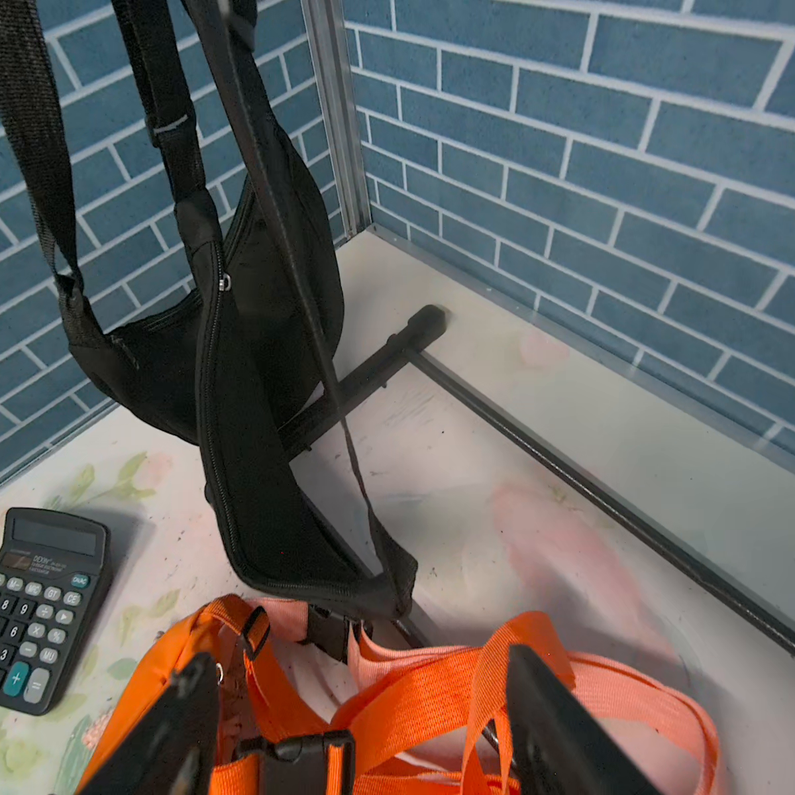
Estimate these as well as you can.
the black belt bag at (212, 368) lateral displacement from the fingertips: 3.5 inches left.
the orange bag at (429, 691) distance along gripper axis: 4.8 inches.
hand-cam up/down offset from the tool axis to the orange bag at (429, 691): 7.6 inches down.
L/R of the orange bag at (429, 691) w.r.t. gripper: Right.
